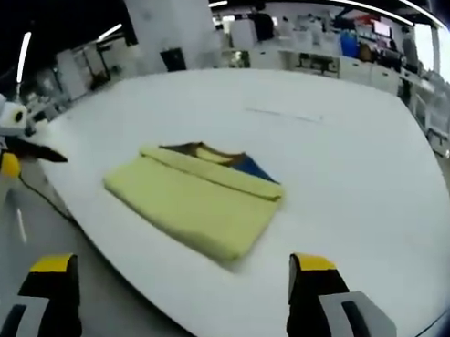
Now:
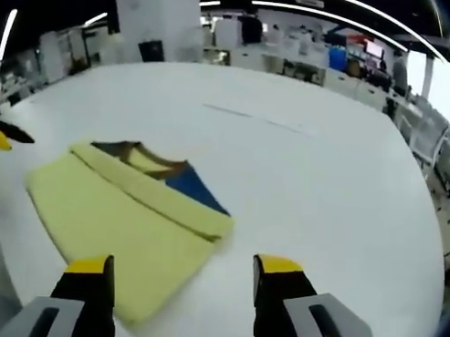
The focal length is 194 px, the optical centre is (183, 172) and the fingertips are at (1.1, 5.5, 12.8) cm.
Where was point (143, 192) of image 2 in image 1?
[220, 176]
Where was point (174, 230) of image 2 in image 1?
[248, 198]
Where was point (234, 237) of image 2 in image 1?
[288, 199]
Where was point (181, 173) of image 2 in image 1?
[242, 161]
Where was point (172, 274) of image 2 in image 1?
[253, 225]
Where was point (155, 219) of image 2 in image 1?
[233, 193]
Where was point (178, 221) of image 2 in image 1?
[249, 192]
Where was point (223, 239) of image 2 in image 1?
[282, 200]
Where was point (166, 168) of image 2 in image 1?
[229, 159]
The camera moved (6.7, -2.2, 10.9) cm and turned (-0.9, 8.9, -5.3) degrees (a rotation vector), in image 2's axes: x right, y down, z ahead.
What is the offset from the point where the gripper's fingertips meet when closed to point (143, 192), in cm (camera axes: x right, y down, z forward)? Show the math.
In image 1: (220, 176)
Lens distortion: small
Corrected for the turn = (220, 176) rotated by (0.9, -8.9, 5.3) degrees = (189, 175)
Disparity in x = 189 - 143 = 46 px
Pixels from centre = 189 - 183 = 6 px
Depth = (focal length × move right - pixels from centre × move ahead) / disparity = (194 × 6.7 - 6 × 10.9) / 46 = (1299.8 - 65.4) / 46 = 1234.4 / 46 = 26.8 cm
Right of the camera = (x - centre x) × depth / focal length = (143 - 183) × 26.8 / 194 = -5.5 cm
Down from the camera = (y - centre y) × depth / focal length = (192 - 172) × 26.8 / 194 = 2.8 cm
From the fingertips = (right, down, depth) - fingertips = (-5.5, 2.8, 26.8) - (1.1, 5.5, 12.8) = (-6.6, -2.7, 14.0) cm
Between the fingers? no
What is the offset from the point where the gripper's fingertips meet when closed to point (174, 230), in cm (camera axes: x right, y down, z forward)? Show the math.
In image 1: (248, 198)
Lens distortion: too large to triangulate
Depth ≈ 21.8 cm
Right of the camera ≈ -1.0 cm
Down from the camera ≈ 6.7 cm
From the fingertips = (right, down, depth) - fingertips = (-1.0, 6.7, 21.8) - (1.1, 5.5, 12.8) = (-2.1, 1.2, 9.0) cm
Between the fingers? no
